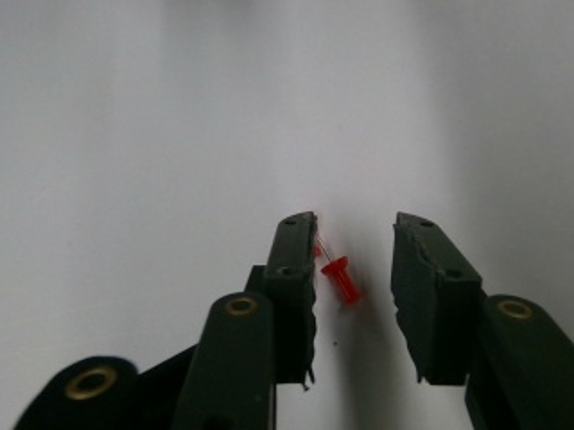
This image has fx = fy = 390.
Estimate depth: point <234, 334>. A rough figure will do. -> Maybe 6 centimeters.
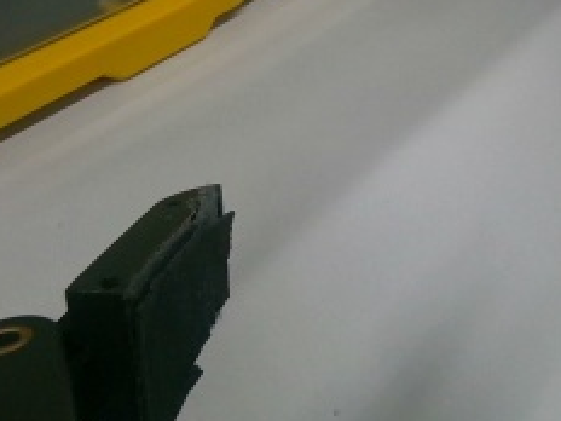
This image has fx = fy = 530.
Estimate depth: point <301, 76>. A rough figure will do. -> Maybe 26 centimeters.
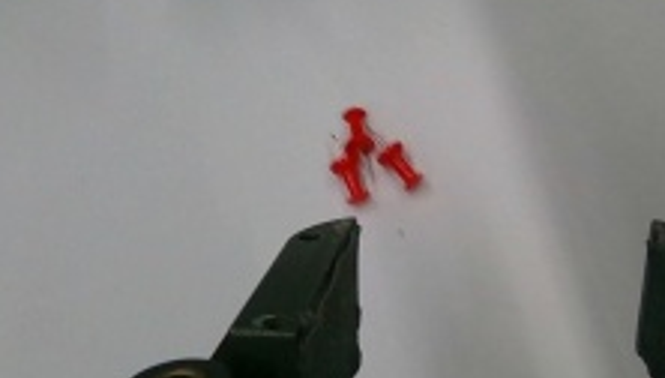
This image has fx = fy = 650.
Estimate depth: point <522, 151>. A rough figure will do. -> Maybe 19 centimeters.
